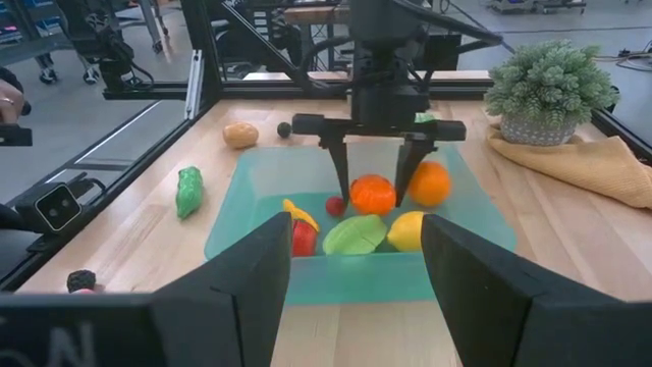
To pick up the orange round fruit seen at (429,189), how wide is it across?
About 4.6 centimeters.

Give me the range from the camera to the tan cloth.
About 40.4 centimeters.

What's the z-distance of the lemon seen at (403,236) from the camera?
About 31.8 centimeters.

